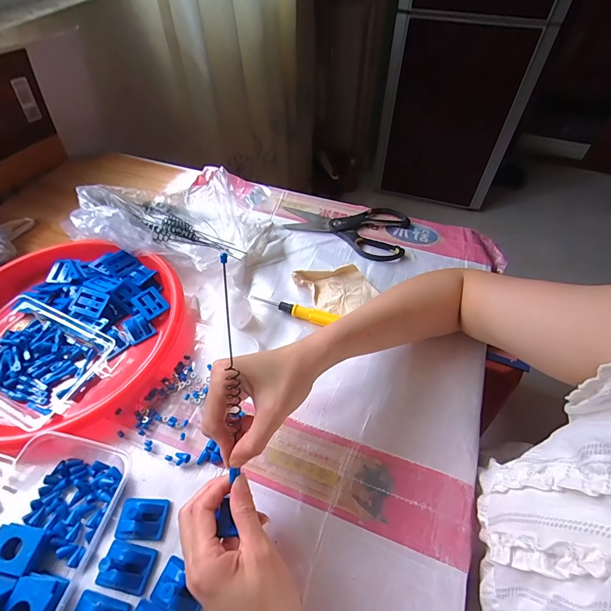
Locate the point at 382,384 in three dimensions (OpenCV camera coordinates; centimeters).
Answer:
(9.3, 9.5, 42.4)

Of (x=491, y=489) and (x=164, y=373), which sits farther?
(x=164, y=373)

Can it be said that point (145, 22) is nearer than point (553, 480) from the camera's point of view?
No

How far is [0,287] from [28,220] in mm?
183

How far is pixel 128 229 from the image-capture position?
481 mm

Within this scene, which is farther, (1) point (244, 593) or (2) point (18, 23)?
(2) point (18, 23)

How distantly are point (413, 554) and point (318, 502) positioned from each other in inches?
3.77

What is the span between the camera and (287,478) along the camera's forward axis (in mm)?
361

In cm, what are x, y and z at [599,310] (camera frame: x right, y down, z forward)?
(23.6, 0.4, 28.2)

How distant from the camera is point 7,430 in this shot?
365 millimetres

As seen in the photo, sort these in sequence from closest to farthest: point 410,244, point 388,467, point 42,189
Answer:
point 388,467, point 410,244, point 42,189

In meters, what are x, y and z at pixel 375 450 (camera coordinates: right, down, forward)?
(0.075, 0.155, 0.376)

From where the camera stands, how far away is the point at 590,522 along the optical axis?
23.6 cm

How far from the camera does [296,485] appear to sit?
356 millimetres

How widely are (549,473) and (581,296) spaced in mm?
149

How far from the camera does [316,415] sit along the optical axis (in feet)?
1.320

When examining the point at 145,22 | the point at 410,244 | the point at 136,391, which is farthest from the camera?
the point at 145,22

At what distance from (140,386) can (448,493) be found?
35.6 cm

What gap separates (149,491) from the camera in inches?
14.13

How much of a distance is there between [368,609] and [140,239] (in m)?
0.489

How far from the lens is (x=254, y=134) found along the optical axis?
139.5cm

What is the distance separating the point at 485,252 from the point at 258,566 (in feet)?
1.771

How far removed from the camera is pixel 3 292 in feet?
1.619
